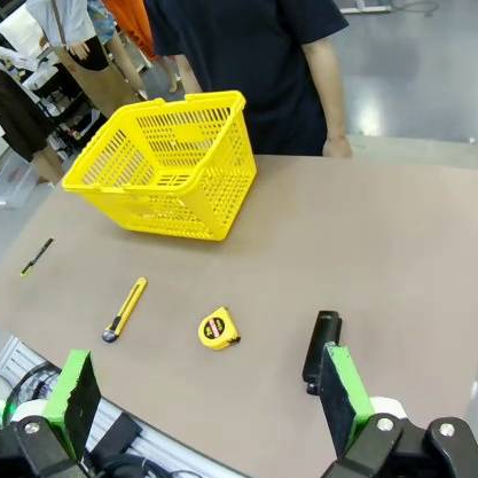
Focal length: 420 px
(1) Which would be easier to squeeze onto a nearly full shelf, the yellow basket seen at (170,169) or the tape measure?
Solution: The tape measure
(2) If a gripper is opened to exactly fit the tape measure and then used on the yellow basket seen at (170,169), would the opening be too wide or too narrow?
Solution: Too narrow
